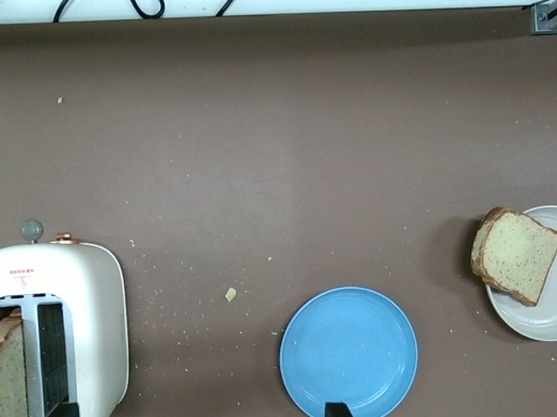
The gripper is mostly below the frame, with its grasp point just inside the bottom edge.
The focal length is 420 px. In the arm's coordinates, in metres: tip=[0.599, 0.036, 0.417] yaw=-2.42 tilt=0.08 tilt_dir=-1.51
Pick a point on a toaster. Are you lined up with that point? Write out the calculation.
Toaster: at (66, 282)
Where the gripper would land: (209, 291)
Gap right in the picture ≈ -0.142 m
Gap up in the picture ≈ 0.031 m
Picture right, in the arm's axes = (cos(yaw), sin(yaw)) = (cos(-2.42), sin(-2.42)) = (-0.751, -0.661)
Picture up, in the arm's axes = (-sin(yaw), cos(yaw)) = (0.661, -0.751)
Move = gap right * picture right + gap up * picture up = -0.142 * (-0.751, -0.661) + 0.031 * (0.661, -0.751) = (0.127, 0.071) m
Goal = tip + move = (0.599, 0.036) + (0.127, 0.071) = (0.726, 0.107) m
Length of the move = sqrt(0.127^2 + 0.071^2) = 0.145 m
Lined up (within 0.02 m)? 0.145 >= 0.02, so no
